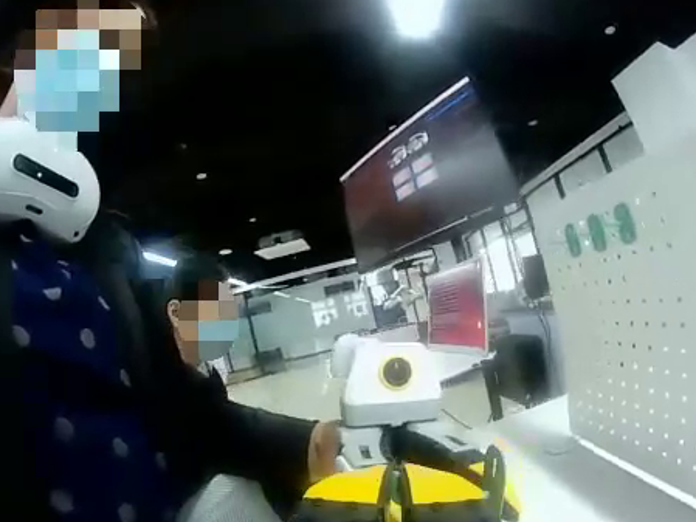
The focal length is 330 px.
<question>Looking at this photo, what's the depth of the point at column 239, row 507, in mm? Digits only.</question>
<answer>236</answer>
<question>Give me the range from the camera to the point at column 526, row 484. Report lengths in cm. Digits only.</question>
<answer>32.1</answer>
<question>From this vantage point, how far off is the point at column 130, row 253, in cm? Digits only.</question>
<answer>28.1</answer>
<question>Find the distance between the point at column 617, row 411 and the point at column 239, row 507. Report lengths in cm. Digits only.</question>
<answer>45.7</answer>
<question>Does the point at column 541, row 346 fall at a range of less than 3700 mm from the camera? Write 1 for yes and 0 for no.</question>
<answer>1</answer>
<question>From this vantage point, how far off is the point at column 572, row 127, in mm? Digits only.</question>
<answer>2823</answer>
